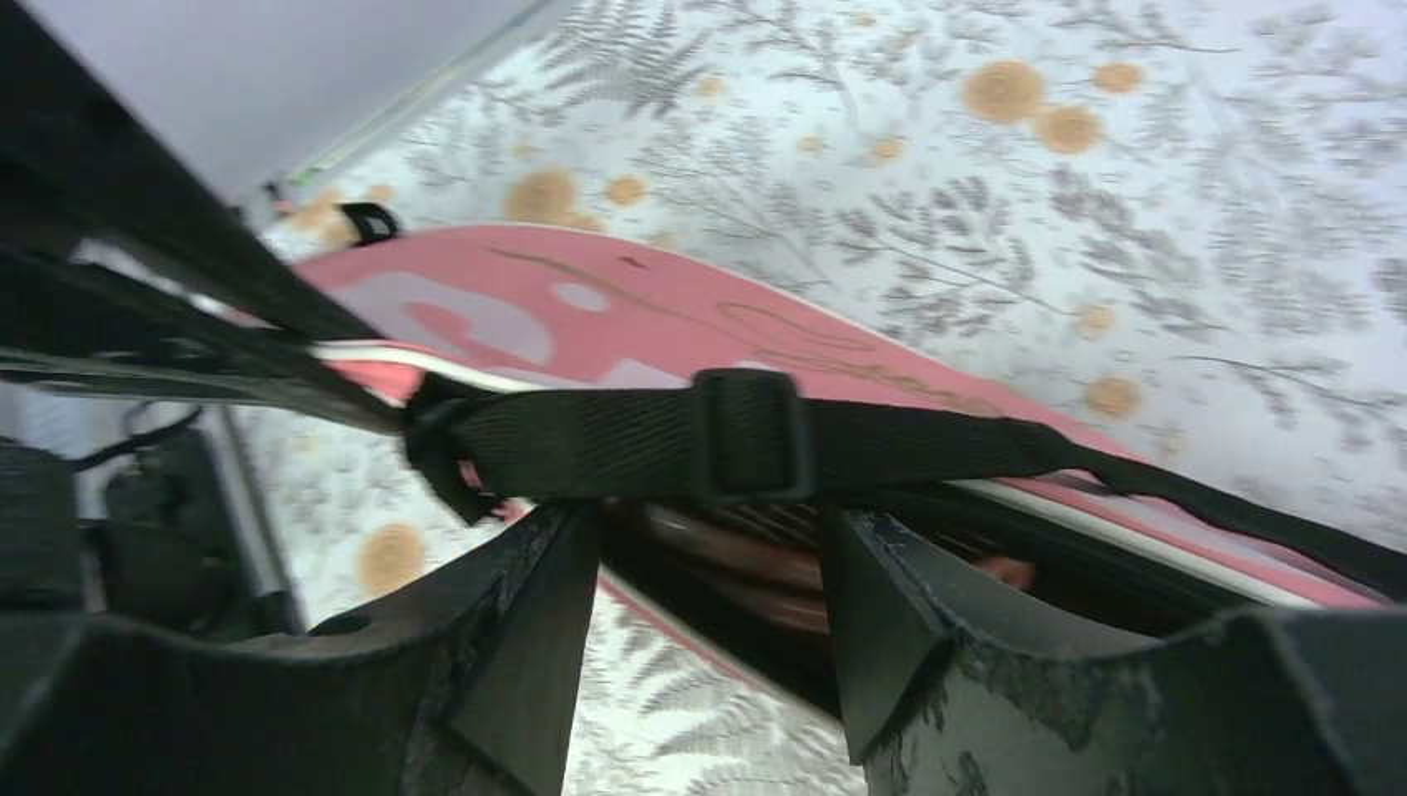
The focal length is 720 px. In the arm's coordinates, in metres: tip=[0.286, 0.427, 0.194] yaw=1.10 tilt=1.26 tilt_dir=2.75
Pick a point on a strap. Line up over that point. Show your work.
Strap: pixel (747, 435)
Where the gripper would land: (706, 494)
Error right in the image ≈ 0.017 m
Error up in the image ≈ -0.001 m
Image right, in the arm's axes = (cos(yaw), sin(yaw)) = (cos(1.10), sin(1.10)) = (0.454, 0.891)
Image up, in the arm's axes = (-sin(yaw), cos(yaw)) = (-0.891, 0.454)
Move = error right × image right + error up × image up = 0.017 × (0.454, 0.891) + (-0.001) × (-0.891, 0.454) = (0.009, 0.015) m
New position = tip + move = (0.286, 0.427) + (0.009, 0.015) = (0.295, 0.442) m
Distance to move = √(0.009² + 0.015²) = 0.017 m
Already lined up (within 0.02 m)? 0.017 < 0.02, so yes
